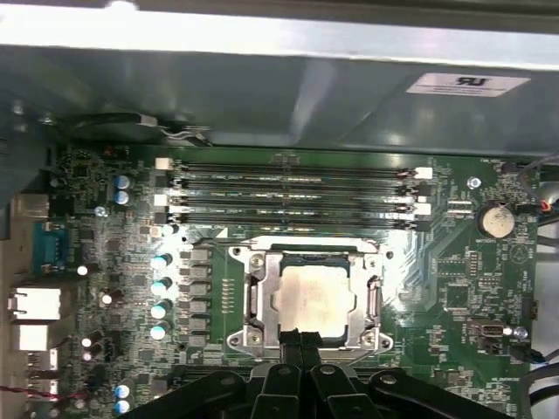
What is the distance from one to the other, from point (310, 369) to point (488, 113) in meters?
0.117

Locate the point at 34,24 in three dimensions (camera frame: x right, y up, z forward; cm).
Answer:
(-4.4, 3.4, 6.1)

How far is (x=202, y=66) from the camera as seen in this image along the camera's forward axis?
103 mm

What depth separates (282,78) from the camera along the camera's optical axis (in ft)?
0.352

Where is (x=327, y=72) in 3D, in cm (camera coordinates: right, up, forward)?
(1.4, 4.1, 9.9)

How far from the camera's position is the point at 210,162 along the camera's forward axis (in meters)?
0.211

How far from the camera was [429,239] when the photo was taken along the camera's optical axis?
0.219 m

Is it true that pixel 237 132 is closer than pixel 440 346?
Yes

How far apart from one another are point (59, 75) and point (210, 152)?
0.341 ft

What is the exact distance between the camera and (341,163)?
21.4cm

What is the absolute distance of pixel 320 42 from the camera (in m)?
0.063

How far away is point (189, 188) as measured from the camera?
0.685 ft

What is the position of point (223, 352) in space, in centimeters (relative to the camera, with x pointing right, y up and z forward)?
(-3.5, -8.7, 21.5)

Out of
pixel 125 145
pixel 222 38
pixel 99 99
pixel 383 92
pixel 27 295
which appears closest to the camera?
pixel 222 38

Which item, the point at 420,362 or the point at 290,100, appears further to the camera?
the point at 420,362

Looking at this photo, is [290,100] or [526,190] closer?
[290,100]

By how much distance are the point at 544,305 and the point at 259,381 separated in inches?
8.99

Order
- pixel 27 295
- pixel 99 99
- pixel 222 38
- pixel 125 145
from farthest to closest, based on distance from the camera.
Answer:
1. pixel 125 145
2. pixel 27 295
3. pixel 99 99
4. pixel 222 38

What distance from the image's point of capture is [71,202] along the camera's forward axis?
0.207 metres

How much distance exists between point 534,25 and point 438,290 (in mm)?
185

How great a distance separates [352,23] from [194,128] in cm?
13.7

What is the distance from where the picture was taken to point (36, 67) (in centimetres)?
10.5

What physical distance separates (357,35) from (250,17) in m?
0.020
